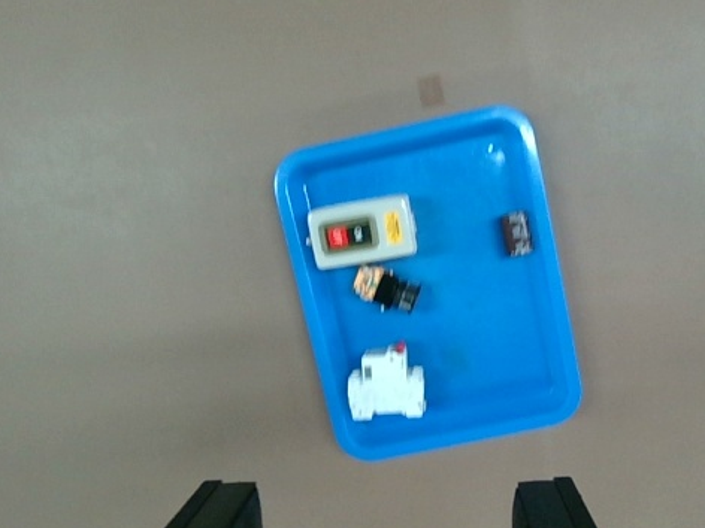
the blue tray near <487, 331> real width: 10.3 inches
camera depth of the blue tray near <487, 331>: 24.6 inches
